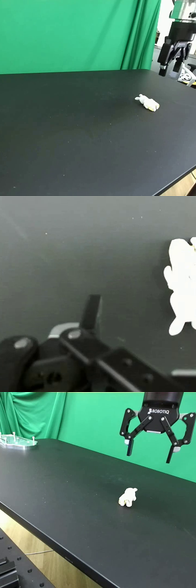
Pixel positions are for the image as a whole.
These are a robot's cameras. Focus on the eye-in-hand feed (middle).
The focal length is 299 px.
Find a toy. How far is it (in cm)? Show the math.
Pixel: (188, 282)
Endpoints: (187, 242), (189, 322)
Span in pixels = sqrt((189 - 187)^2 + (322 - 242)^2) = 80 px
Physical span: about 8.0 cm
Distance = focal length * physical span / span in pixels = 299 * 8.0 / 80 = 29.9 cm
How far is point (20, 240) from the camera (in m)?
0.314
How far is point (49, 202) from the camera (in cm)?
29.9
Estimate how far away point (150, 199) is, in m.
0.290
